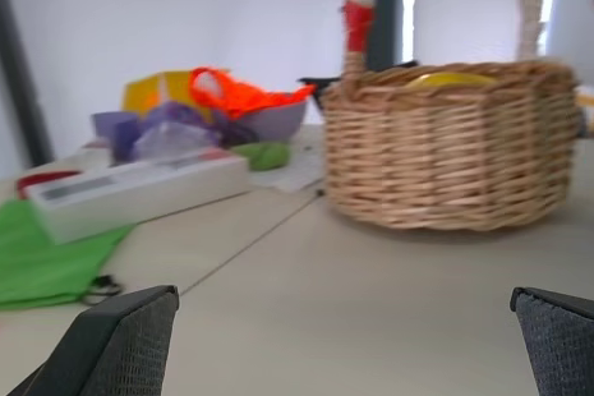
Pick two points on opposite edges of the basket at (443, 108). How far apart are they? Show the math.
Physical size ≈ 18.3 cm
Edges: (333, 84), (576, 138)
Size in pixels = √((576 − 333)² + (138 − 84)²) = 249 px
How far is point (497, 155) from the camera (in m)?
0.333
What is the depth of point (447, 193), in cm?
34.5
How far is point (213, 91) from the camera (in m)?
0.614
